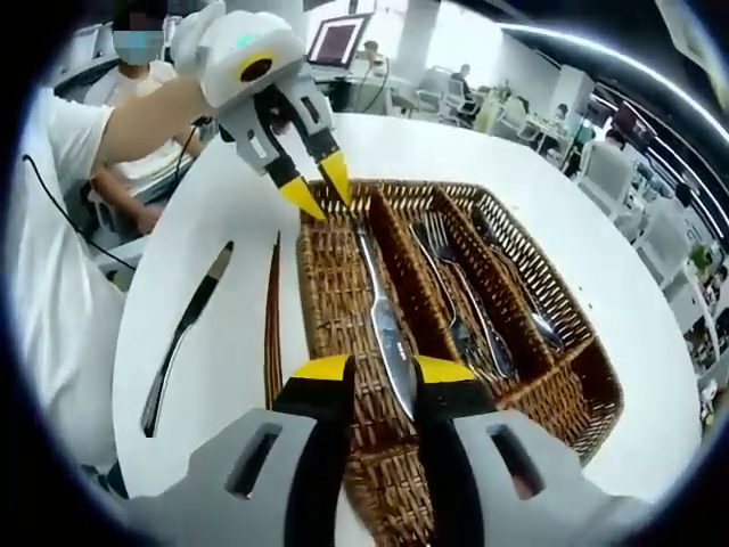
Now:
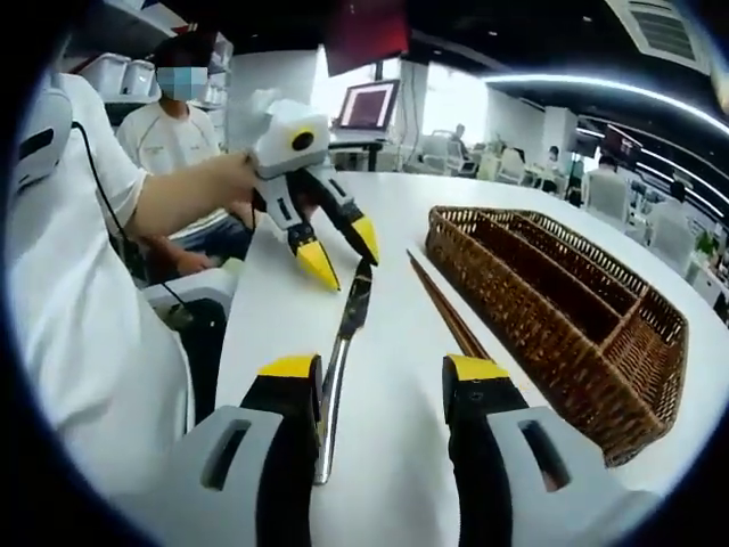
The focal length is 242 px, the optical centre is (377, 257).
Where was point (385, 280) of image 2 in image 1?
[242, 269]
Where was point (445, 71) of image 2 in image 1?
[458, 9]
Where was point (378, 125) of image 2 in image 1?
[342, 62]
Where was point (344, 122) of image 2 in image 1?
[313, 57]
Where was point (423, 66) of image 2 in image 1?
[432, 2]
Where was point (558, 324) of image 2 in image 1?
moved
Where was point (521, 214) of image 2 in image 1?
[453, 187]
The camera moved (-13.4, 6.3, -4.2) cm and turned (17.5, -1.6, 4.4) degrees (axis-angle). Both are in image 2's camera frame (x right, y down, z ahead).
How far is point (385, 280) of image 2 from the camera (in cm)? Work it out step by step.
Same point in image 1: (242, 269)
Lens distortion: too large to triangulate
Depth ≈ 24.7 cm
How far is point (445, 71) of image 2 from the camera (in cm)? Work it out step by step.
Same point in image 1: (458, 9)
Lens distortion: too large to triangulate
Depth ≈ 297.1 cm
